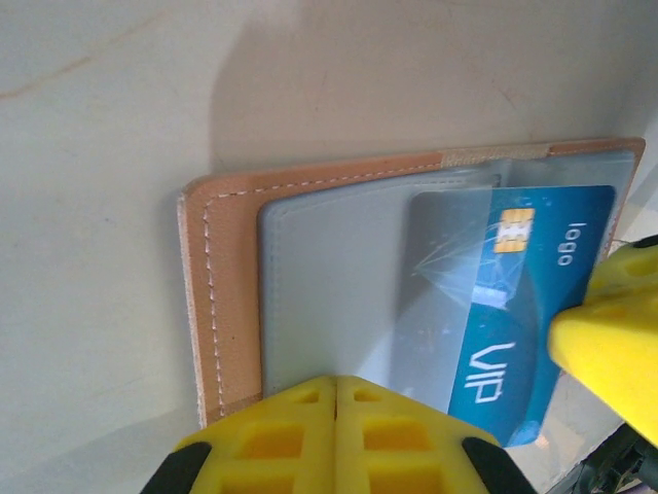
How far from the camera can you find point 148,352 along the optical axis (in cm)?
7.1

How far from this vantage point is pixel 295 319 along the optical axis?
0.258 ft

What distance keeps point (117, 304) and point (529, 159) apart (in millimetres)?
100

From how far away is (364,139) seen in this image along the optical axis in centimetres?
7.9

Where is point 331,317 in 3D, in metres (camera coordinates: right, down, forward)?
(0.000, 0.015, 0.084)

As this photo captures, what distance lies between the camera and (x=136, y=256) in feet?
0.209

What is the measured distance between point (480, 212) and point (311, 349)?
0.161ft

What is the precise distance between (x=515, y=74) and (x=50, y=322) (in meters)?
0.107

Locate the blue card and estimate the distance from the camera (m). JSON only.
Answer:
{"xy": [514, 300], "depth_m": 0.106}

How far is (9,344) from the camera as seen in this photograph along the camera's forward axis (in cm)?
5.8

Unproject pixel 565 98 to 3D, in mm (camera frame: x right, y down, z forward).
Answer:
(65, -41, 111)

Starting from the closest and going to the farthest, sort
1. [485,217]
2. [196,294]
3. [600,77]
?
[196,294] < [485,217] < [600,77]

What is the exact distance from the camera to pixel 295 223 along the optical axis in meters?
0.070

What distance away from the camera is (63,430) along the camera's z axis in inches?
2.68

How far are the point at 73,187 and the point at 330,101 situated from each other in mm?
43

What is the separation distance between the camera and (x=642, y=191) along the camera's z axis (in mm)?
164

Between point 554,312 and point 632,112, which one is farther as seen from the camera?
point 632,112

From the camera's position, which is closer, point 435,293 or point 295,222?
point 295,222

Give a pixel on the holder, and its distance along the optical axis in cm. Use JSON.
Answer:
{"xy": [222, 309], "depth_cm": 7.0}
